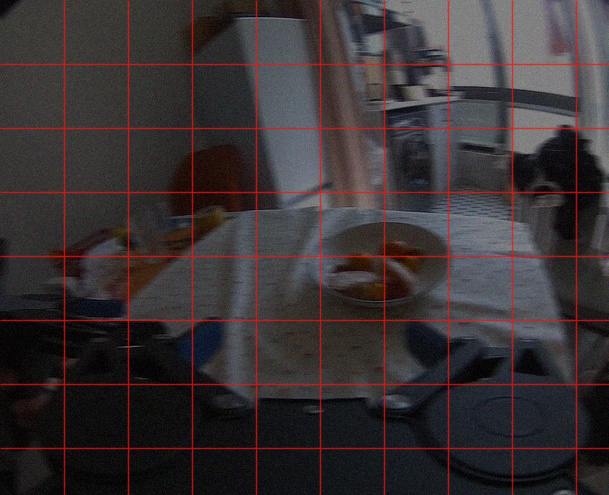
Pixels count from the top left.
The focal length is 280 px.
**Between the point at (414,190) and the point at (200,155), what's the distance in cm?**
146.9 cm.

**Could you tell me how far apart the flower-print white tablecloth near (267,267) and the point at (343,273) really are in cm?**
17.4 cm.

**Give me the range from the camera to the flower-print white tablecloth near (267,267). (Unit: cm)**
51.3 cm.

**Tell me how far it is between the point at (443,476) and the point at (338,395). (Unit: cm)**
26.0 cm.

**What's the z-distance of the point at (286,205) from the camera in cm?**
126.3 cm.

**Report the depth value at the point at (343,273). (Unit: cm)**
39.4 cm.

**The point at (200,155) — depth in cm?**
135.0 cm.

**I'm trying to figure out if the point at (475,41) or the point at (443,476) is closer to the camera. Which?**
The point at (443,476).

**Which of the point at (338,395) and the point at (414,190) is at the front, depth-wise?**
The point at (338,395).

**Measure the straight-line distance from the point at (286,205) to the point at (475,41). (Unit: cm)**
251.6 cm.

